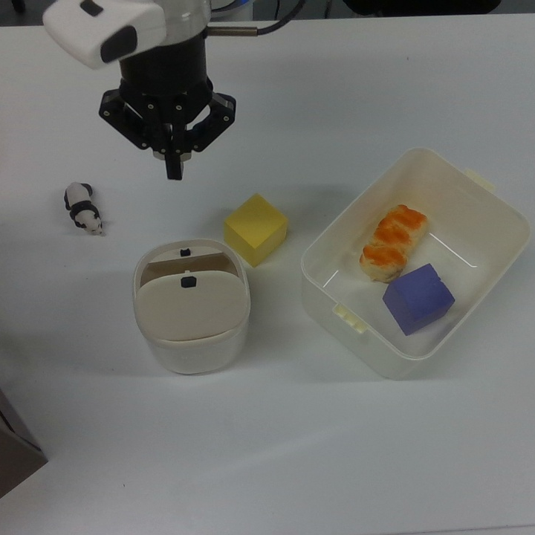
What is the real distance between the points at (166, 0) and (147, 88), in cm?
8.8
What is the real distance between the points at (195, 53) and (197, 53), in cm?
0.4
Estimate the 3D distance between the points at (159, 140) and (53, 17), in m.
0.167
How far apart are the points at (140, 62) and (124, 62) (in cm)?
2.1
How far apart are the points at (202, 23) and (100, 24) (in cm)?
8.4
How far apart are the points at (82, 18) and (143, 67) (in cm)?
6.7
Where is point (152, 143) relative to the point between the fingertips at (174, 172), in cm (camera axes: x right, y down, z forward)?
-1.7, -2.3, -4.0
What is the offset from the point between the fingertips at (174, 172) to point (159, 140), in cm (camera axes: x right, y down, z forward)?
-0.8, -2.3, -5.1
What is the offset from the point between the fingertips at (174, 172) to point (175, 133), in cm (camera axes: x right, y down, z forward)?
0.9, -2.7, -6.7
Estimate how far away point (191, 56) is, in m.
0.543
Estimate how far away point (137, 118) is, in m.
0.640
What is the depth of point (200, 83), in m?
0.583
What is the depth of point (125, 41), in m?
0.492
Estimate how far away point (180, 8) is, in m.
0.496
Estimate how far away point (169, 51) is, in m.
0.529
